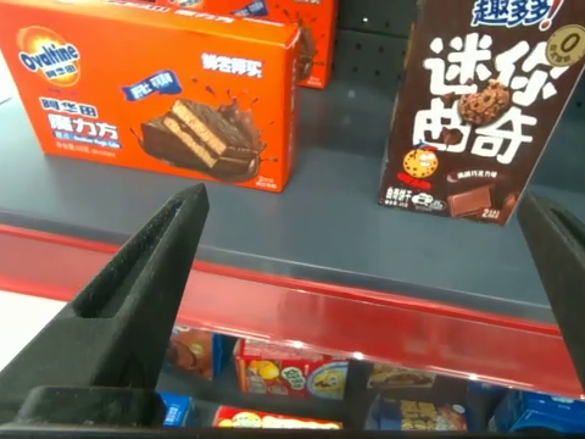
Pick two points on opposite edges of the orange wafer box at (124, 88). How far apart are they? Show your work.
Actual size ≈ 17.8 cm
Edges: (11, 74), (293, 109)
Size in pixels = √((293 - 11)² + (109 - 74)²) = 284 px
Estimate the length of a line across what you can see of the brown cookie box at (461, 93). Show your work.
Actual size ≈ 8.9 cm
Edges: (402, 80), (558, 115)
Size in pixels = √((558 - 402)² + (115 - 80)²) = 160 px
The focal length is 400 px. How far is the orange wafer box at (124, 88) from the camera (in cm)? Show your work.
Distance from the camera = focal length · actual size / size in pixels = 400 · 17.8 / 284 = 25.1 cm
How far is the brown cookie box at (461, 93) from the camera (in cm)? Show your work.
Distance from the camera = focal length · actual size / size in pixels = 400 · 8.9 / 160 = 22.2 cm
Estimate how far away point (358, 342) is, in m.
0.221
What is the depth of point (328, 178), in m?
0.293
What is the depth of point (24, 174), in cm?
26.2
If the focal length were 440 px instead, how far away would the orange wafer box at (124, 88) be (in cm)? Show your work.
Distance from the camera = focal length · actual size / size in pixels = 440 · 17.8 / 284 = 27.6 cm
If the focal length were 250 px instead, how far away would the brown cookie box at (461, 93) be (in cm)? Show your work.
Distance from the camera = focal length · actual size / size in pixels = 250 · 8.9 / 160 = 13.9 cm
